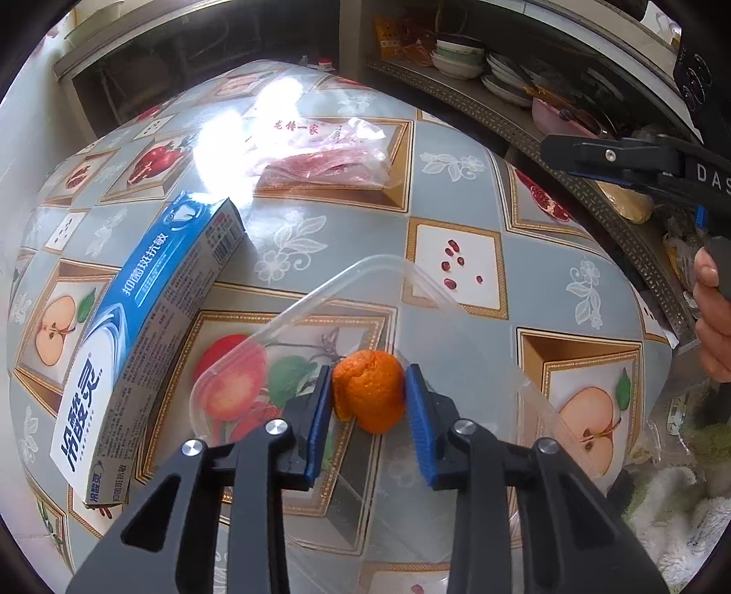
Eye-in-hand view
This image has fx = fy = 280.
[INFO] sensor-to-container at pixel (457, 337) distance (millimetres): 150
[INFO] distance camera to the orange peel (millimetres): 110
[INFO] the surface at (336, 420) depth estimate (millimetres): 128
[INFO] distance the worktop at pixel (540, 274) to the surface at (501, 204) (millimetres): 66
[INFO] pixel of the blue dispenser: not in this picture
